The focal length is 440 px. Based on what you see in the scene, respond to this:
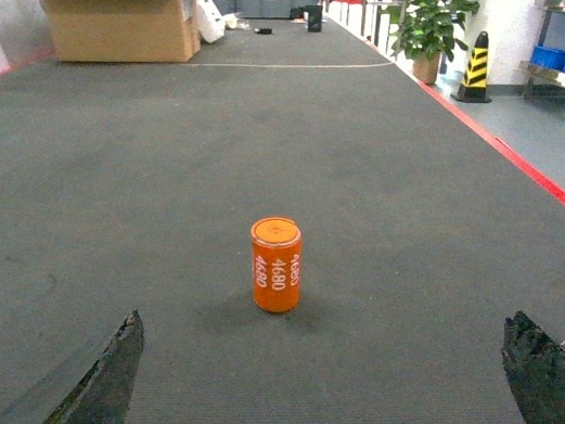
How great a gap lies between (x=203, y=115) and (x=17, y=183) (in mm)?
417

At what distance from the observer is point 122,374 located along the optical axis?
0.284 feet

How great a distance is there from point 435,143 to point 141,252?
57.7 cm

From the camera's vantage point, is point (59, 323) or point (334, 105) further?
point (334, 105)

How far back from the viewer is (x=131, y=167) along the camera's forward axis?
701 millimetres

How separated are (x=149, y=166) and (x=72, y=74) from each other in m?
0.83

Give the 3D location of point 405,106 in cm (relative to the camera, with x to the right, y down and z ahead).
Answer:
(28.8, -24.8, 101.8)

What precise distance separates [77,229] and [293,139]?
0.43 metres

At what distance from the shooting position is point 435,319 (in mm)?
395

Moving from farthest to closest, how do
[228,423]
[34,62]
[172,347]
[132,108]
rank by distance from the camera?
[34,62] > [132,108] > [172,347] > [228,423]

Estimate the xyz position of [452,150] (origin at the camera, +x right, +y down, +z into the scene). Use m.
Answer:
(0.307, -0.112, 0.782)

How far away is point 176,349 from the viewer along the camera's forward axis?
36.4 centimetres

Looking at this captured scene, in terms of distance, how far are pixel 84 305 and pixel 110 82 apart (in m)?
0.98

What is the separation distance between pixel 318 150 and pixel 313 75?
2.055 feet

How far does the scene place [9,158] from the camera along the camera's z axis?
2.404 feet

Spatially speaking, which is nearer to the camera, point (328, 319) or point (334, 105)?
point (328, 319)

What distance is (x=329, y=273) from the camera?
0.45 metres

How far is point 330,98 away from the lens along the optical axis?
3.559 ft

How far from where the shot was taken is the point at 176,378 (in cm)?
33.8

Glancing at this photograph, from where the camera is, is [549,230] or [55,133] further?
[55,133]

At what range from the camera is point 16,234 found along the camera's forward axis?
1.703ft

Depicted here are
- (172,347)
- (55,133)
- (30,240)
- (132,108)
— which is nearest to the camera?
(172,347)

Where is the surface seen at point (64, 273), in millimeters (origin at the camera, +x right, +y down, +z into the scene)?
(-229, 65, 452)
